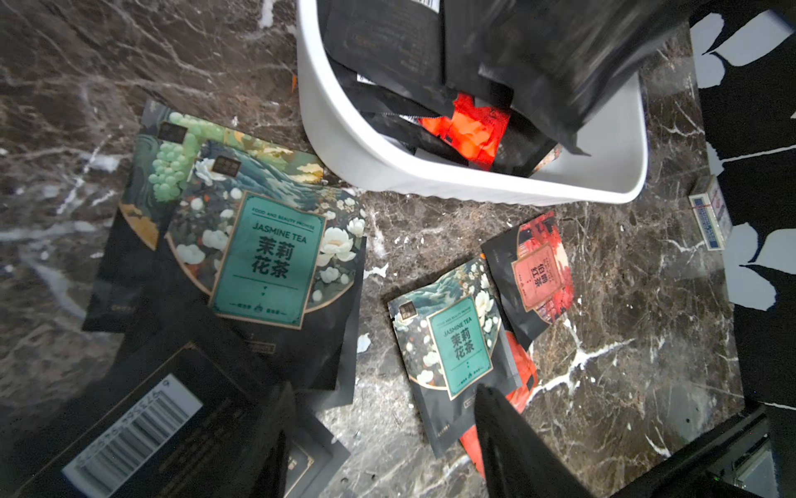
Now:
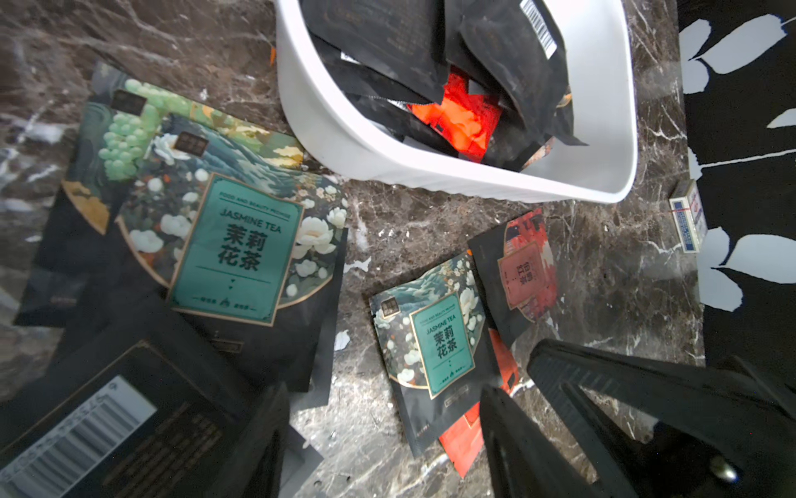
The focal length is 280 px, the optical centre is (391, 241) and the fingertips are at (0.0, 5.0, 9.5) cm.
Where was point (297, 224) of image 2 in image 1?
[320, 234]
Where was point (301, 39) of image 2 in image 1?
[321, 65]
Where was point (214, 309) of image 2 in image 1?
[249, 314]
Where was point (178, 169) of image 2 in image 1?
[216, 189]
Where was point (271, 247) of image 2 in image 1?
[298, 256]
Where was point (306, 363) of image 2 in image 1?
[332, 364]
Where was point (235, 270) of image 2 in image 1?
[267, 278]
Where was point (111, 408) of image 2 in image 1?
[165, 402]
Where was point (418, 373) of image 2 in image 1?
[437, 374]
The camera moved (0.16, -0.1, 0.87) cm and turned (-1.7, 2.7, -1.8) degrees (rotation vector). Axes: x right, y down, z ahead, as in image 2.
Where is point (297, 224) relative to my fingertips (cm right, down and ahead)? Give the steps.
In image 1: (320, 234)
Lens distortion: small
Corrected for the turn = (320, 234) rotated by (1.7, -2.7, 1.8) degrees = (306, 223)
Parallax in x = 306 - 297 = 9 px, too small to triangulate
Depth by eye ≈ 12.2 cm
Right of the camera = (x - centre x) · depth / focal length = (297 - 391) · 12.2 / 280 = -4.1 cm
Down from the camera = (y - centre y) · depth / focal length = (224 - 241) · 12.2 / 280 = -0.7 cm
Offset = (right, down, depth) - fingertips = (-4.1, -0.7, 12.2) - (0.0, 5.0, 9.5) = (-4.1, -5.7, 2.7) cm
Between the fingers? no
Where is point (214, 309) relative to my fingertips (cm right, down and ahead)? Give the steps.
In image 1: (249, 314)
Lens distortion: small
Corrected for the turn = (249, 314) rotated by (1.7, -2.7, 1.8) degrees = (231, 302)
Parallax in x = 231 - 214 = 17 px
Pixels from centre = 231 - 391 = -160 px
Depth = (focal length · move right - pixels from centre · move ahead) / parallax = (280 · 0.16 - (-160) · 0.87) / 17 = (44.8 - (-139.2)) / 17 = 184 / 17 = 10.8 cm
Right of the camera ≈ -6.8 cm
Down from the camera ≈ 2.4 cm
Offset = (right, down, depth) - fingertips = (-6.8, 2.4, 10.8) - (0.0, 5.0, 9.5) = (-6.8, -2.6, 1.3) cm
Between the fingers? no
